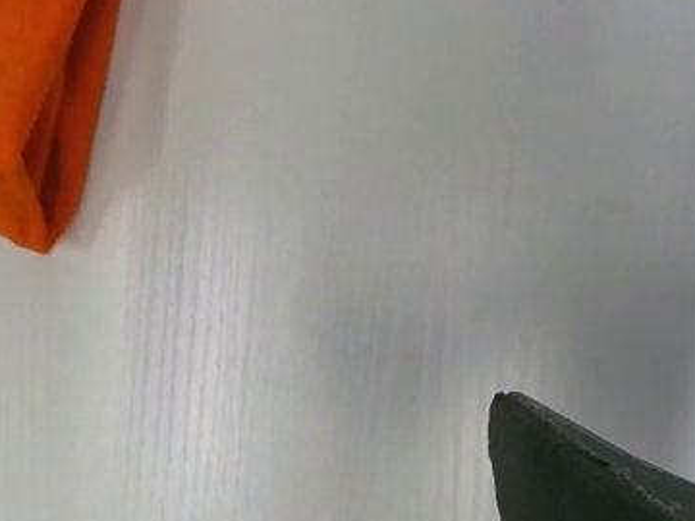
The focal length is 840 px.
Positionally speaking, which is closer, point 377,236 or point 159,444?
point 377,236

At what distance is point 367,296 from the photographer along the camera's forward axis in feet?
0.739

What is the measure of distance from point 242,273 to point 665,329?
11.1 centimetres

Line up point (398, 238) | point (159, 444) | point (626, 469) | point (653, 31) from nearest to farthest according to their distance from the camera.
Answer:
point (626, 469), point (653, 31), point (398, 238), point (159, 444)

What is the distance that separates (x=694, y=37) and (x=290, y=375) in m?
0.130

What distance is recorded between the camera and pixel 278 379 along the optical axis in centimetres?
23.5

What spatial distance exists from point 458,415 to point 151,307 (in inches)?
3.83

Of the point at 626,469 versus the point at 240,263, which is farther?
the point at 240,263

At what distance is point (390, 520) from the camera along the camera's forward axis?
224mm

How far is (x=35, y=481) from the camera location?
268 mm

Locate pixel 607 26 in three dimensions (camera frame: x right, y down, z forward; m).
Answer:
(0.060, -0.054, 0.203)

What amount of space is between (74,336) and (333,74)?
0.383 ft

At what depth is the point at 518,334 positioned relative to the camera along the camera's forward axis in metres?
0.212

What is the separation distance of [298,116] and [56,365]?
11.4 centimetres

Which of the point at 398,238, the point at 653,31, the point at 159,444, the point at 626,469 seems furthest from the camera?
the point at 159,444

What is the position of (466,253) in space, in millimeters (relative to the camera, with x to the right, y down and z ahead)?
(29, -1, 216)

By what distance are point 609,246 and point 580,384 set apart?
0.034 metres

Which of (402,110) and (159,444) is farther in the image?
(159,444)

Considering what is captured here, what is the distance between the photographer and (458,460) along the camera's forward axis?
21.7cm

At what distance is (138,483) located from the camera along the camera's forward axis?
254mm

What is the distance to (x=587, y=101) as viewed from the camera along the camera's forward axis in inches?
8.06

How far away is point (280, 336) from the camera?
0.235 m

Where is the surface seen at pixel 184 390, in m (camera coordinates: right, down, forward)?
(-0.049, 0.039, 0.247)
